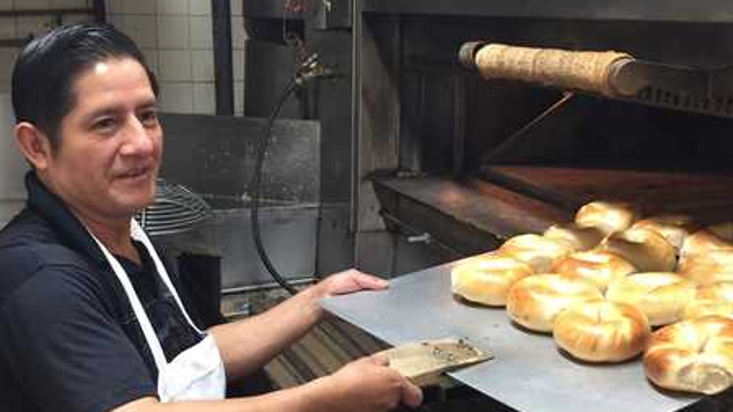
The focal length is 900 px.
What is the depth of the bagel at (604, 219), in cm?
155.2
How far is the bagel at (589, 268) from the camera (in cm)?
133.7
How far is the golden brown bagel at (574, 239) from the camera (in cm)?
149.9
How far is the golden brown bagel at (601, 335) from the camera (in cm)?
111.3
